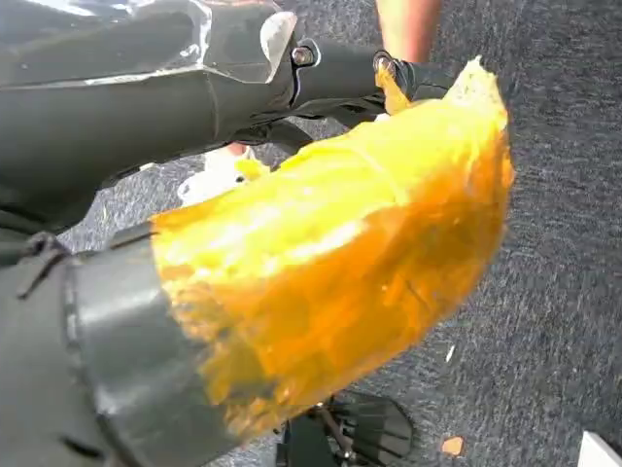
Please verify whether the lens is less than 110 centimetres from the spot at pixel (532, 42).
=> Yep.
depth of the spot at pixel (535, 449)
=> Around 54.1 centimetres.
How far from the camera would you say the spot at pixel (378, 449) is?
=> Around 61.6 centimetres.
